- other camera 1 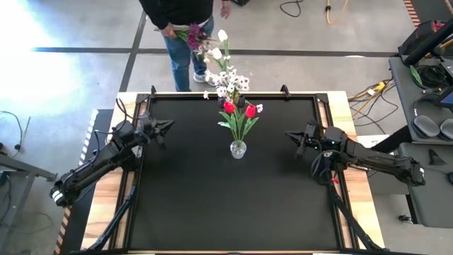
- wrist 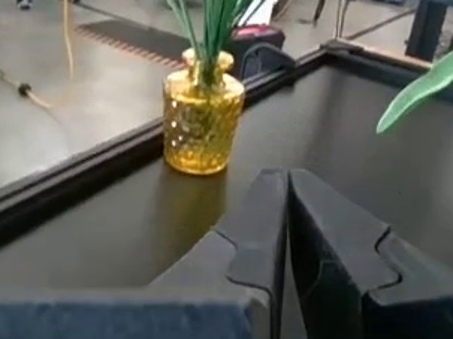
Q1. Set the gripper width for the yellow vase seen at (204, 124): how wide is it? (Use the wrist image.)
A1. 2.6 in.

